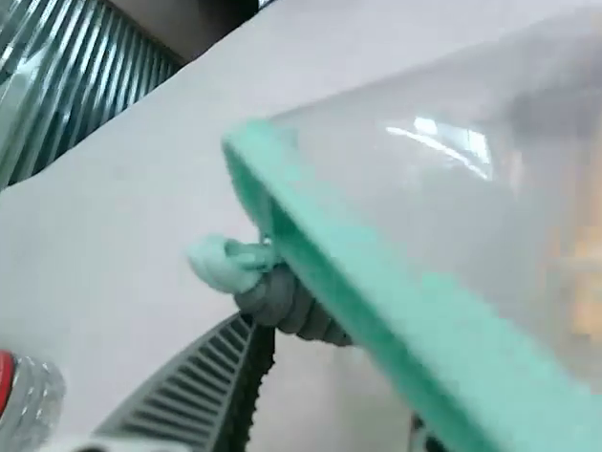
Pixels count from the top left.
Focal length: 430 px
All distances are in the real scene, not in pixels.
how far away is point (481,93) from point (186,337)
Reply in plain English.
About 0.206 m apart.
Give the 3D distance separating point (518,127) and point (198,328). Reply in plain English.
Looks like 0.196 m.
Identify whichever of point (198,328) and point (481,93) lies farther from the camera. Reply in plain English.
It's point (198,328).
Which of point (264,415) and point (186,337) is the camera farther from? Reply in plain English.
Point (186,337) is deeper.
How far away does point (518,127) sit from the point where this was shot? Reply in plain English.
Somewhere near 0.194 m.
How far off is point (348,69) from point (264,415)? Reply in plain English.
That's roughly 0.203 m.
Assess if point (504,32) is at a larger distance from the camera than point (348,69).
Nope.
